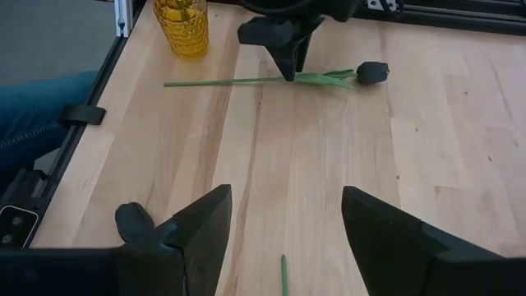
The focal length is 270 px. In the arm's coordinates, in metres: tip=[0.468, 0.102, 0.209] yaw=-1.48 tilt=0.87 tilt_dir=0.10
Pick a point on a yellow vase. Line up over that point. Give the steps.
Yellow vase: at (182, 15)
Where the gripper would land: (276, 260)
Gap right in the picture ≈ -0.124 m
Gap up in the picture ≈ 0.295 m
Picture right, in the arm's axes = (cos(yaw), sin(yaw)) = (cos(-1.48), sin(-1.48)) = (0.091, -0.996)
Picture up, in the arm's axes = (-sin(yaw), cos(yaw)) = (0.996, 0.091)
Move = gap right · picture right + gap up · picture up = -0.124 · (0.091, -0.996) + 0.295 · (0.996, 0.091) = (0.283, 0.150) m
Target = tip + move = (0.468, 0.102) + (0.283, 0.150) = (0.751, 0.252) m
Length of the move = √(0.283² + 0.150²) = 0.320 m
Lined up to begin with (within 0.02 m)? 0.320 ≥ 0.02, so no
